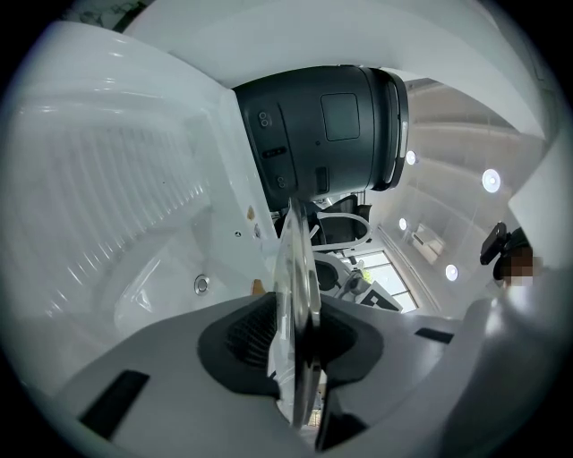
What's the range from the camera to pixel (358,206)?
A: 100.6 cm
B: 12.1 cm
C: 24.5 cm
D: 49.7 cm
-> A: 100.6 cm
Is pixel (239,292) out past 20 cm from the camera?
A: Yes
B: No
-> A: Yes
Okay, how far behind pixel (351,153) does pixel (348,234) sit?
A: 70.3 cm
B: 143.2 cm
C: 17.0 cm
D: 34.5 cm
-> A: 70.3 cm
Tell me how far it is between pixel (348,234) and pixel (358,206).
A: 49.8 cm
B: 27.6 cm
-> B: 27.6 cm
